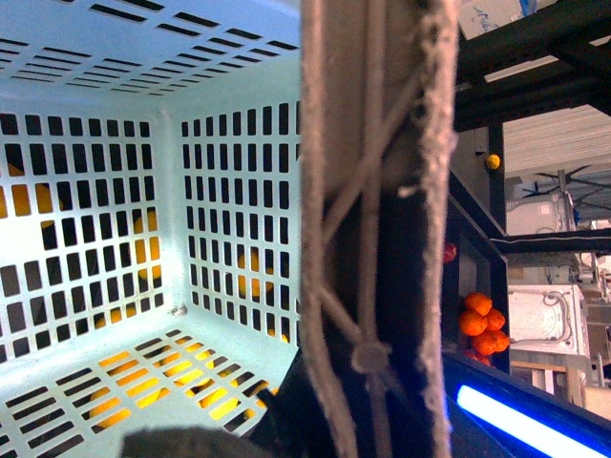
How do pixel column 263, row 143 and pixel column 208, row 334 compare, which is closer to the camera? Pixel column 263, row 143.
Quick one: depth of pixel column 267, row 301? 31.5 cm.
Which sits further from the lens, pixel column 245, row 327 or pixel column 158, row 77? Pixel column 245, row 327.
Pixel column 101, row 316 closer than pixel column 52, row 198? No.
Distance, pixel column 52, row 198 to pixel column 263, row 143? 15.8 cm.
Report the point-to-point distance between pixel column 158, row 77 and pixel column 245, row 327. 20.9 cm.
